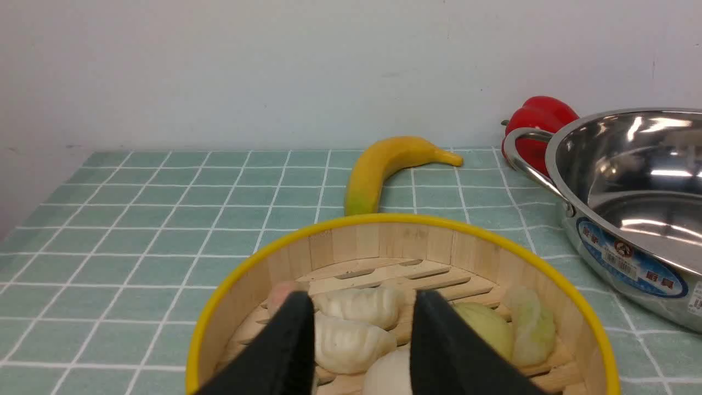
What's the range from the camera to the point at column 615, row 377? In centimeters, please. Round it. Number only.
25
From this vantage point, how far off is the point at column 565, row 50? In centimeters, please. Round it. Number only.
51
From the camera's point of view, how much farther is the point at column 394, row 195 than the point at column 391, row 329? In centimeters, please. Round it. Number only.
16
